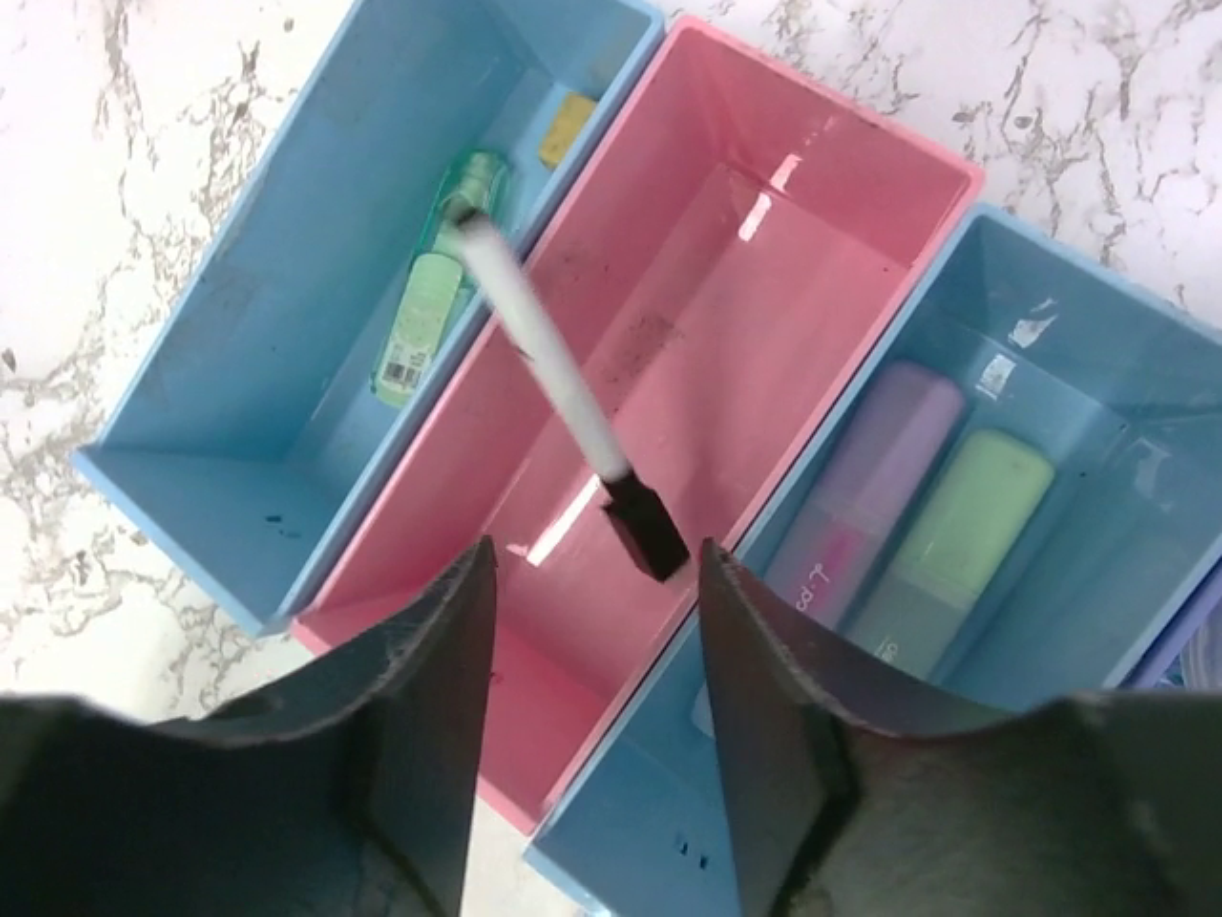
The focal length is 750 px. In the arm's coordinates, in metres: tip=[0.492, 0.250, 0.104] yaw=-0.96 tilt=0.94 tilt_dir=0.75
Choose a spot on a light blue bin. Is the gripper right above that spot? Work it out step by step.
Light blue bin: at (249, 447)
Going straight down, the gripper lands at: (652, 544)
Gap right in the image: about -0.129 m
Gap up in the image: about 0.032 m
Image right, in the arm's axes = (cos(yaw), sin(yaw)) = (cos(-0.96), sin(-0.96)) = (0.574, -0.819)
Image up, in the arm's axes = (-sin(yaw), cos(yaw)) = (0.819, 0.574)
Move = gap right * image right + gap up * image up = -0.129 * (0.574, -0.819) + 0.032 * (0.819, 0.574) = (-0.048, 0.124) m
Target = tip + move = (0.492, 0.250) + (-0.048, 0.124) = (0.444, 0.374) m
Distance to move = sqrt((-0.048)^2 + 0.124^2) = 0.133 m
Lined up (within 0.02 m)? 0.133 >= 0.02, so no
